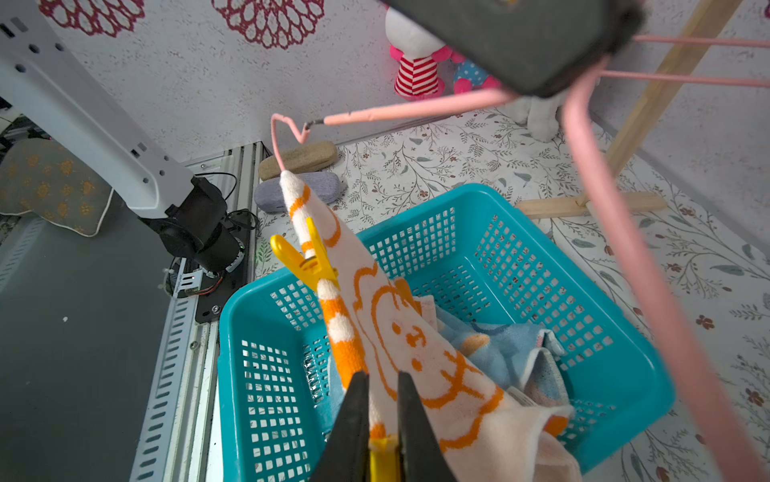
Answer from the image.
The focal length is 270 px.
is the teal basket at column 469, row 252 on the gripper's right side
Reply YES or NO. YES
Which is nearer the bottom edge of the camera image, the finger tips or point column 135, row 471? Point column 135, row 471
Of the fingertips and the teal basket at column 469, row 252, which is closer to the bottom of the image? The fingertips
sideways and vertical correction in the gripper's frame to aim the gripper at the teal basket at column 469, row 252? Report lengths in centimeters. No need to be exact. 13 centimeters right / 11 centimeters down
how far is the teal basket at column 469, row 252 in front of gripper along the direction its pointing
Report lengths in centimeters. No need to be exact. Around 29 centimeters
